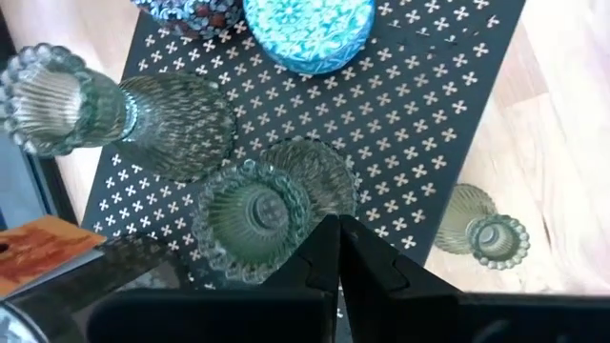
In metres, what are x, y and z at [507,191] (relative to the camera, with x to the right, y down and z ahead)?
(0.190, 0.015, 0.291)

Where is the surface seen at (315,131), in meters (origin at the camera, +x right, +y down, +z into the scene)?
(0.005, -0.026, 0.182)

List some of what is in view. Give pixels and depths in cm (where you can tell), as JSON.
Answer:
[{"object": "green holders", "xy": [254, 214]}, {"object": "black rack", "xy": [448, 105], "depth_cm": 16.9}]

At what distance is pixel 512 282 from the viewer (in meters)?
0.293

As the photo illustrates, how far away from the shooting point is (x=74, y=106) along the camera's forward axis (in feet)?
0.355

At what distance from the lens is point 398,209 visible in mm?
176

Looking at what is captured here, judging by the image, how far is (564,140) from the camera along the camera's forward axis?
0.282 metres

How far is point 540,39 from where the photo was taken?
0.281m

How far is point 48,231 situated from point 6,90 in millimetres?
74

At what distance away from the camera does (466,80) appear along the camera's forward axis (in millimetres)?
167

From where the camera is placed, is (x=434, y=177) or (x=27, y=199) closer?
(x=434, y=177)

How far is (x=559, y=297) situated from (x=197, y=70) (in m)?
0.201

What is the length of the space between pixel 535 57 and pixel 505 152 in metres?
0.091

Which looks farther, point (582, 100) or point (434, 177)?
point (582, 100)

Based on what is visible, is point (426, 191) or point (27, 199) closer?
point (426, 191)

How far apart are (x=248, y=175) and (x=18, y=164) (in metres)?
0.376

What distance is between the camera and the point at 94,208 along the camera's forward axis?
20.7cm

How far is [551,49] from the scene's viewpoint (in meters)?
0.280
